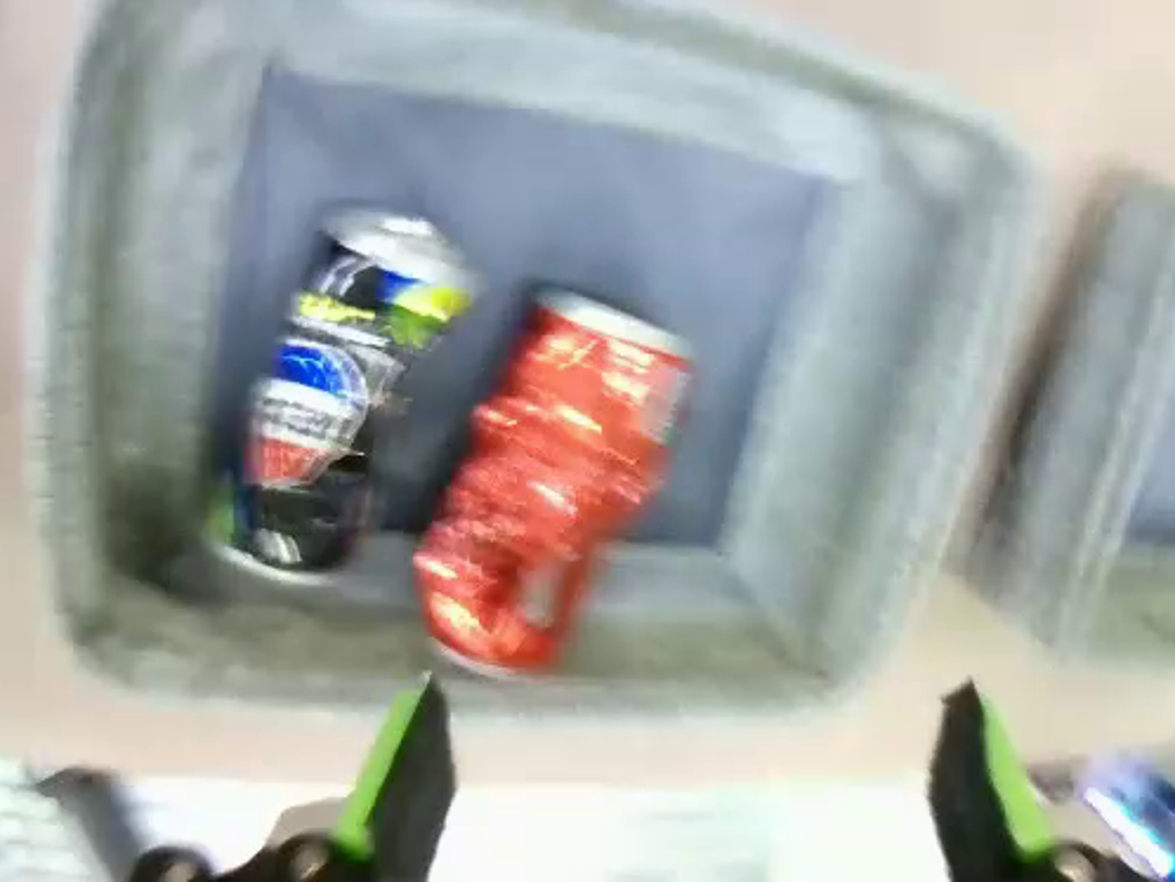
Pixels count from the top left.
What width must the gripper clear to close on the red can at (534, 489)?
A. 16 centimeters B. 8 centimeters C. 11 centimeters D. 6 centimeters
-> D
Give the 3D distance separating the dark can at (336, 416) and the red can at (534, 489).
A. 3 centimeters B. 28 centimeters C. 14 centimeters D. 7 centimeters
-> D
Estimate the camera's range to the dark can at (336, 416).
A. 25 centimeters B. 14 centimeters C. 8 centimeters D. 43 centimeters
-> A
